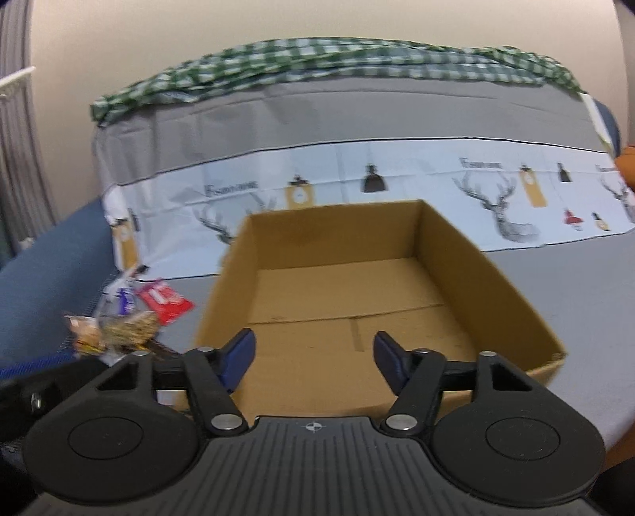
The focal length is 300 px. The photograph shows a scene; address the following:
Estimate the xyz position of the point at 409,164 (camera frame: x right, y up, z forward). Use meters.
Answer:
(0.220, 0.234, 0.635)

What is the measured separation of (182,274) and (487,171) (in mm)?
747

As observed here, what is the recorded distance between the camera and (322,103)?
605 mm

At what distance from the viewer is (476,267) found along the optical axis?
30.1cm

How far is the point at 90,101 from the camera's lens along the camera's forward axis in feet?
2.105

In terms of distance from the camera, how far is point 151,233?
63.4cm

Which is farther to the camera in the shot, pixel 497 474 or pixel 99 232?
pixel 99 232

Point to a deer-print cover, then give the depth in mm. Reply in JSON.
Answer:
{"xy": [397, 183], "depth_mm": 638}

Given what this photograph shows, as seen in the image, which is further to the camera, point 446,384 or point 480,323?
point 480,323

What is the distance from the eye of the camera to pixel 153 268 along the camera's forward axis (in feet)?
1.973

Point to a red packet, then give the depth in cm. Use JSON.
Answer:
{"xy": [165, 302], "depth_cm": 46.5}

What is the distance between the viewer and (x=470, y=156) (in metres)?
0.629

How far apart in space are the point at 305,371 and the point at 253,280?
178mm

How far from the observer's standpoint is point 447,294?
1.242 feet

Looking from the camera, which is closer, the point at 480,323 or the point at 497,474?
the point at 497,474

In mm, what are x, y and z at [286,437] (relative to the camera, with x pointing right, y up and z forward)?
(-6, -35, 53)

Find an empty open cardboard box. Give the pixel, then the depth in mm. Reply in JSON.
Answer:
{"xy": [357, 294], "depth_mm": 420}

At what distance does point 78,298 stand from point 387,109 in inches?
29.91

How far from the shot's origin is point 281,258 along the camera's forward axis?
486 millimetres

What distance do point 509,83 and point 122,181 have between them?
110.1 cm
